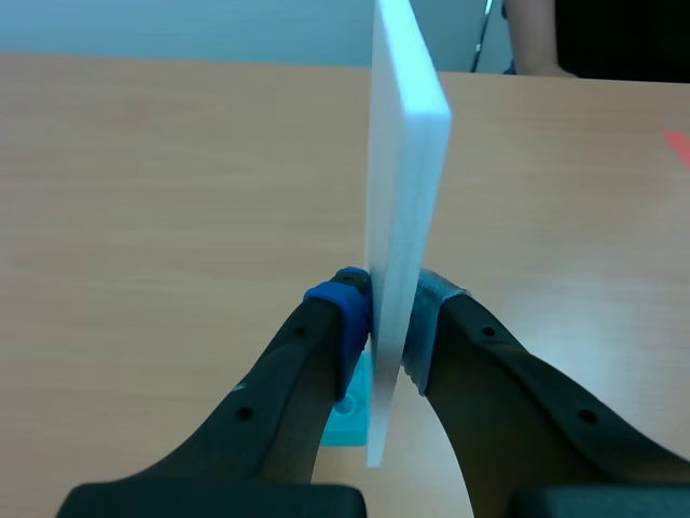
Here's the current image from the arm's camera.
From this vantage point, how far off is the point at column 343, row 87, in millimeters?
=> About 401 millimeters
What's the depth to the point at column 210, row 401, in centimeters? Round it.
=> About 21 centimeters
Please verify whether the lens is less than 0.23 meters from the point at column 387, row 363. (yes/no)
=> Yes
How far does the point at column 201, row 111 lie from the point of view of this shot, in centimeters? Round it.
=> About 37 centimeters
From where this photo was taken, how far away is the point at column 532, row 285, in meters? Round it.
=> About 0.26 meters
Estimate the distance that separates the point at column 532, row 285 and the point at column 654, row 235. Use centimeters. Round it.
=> About 11 centimeters
